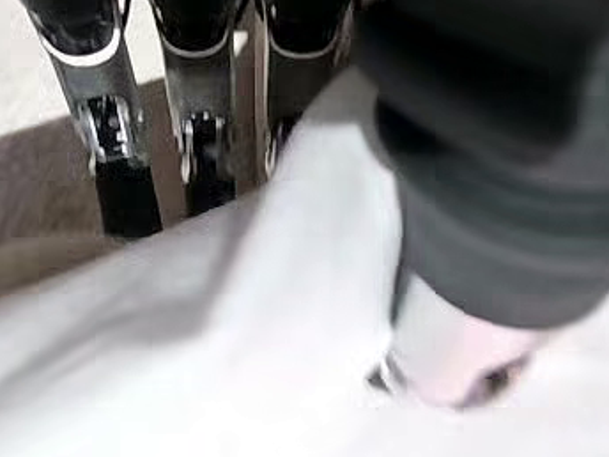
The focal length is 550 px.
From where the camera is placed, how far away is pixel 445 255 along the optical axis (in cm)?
9.4

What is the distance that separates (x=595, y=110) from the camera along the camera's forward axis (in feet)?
0.200

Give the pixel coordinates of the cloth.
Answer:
(176, 427)

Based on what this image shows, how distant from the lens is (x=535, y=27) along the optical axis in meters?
0.060

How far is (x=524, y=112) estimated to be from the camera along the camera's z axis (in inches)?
2.57

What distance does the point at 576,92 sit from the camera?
0.061 meters

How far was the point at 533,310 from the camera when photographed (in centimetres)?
9.8

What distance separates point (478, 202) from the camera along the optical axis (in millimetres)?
80

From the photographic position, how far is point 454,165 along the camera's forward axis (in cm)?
8.0
